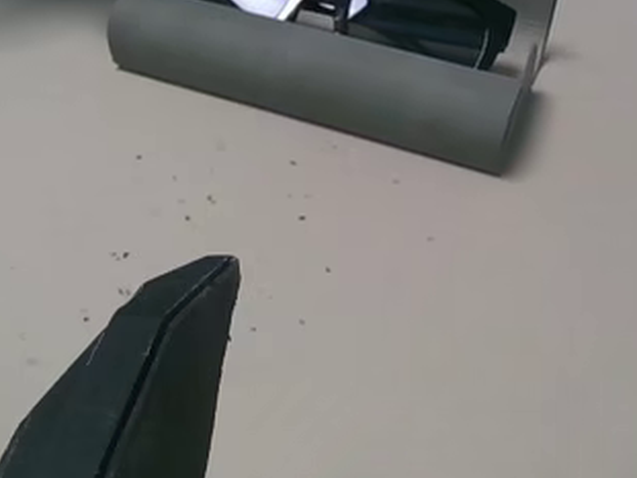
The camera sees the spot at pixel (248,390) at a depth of 205 millimeters.
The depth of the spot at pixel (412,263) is 239 millimeters.
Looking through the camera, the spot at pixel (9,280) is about 228 millimeters away.
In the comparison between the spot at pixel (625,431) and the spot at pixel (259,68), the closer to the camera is the spot at pixel (625,431).
